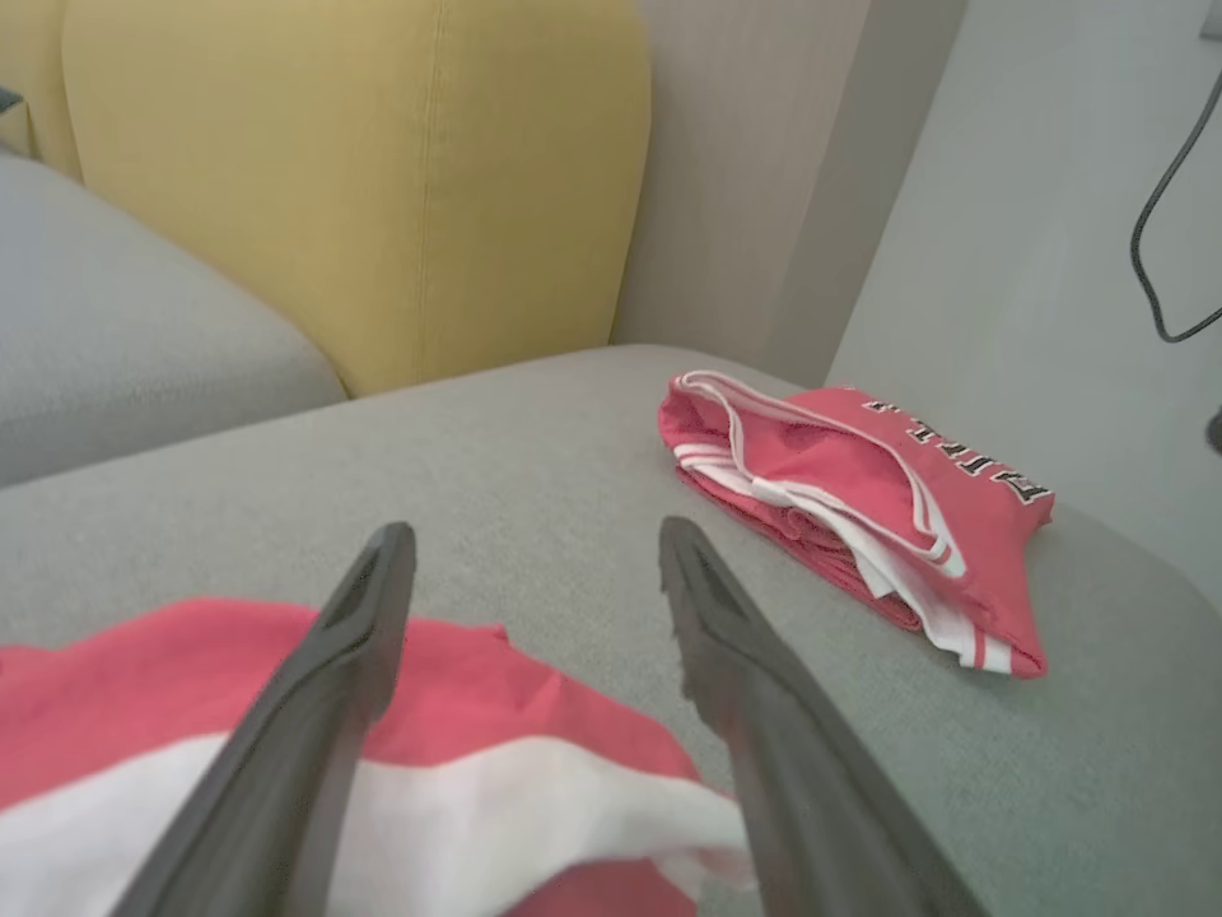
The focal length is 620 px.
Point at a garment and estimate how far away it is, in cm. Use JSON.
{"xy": [898, 511], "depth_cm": 30.0}
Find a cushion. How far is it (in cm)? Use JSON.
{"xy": [1073, 778], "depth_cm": 22.6}
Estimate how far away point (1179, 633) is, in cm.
30.9
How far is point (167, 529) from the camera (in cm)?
26.3
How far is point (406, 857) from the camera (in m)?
0.096
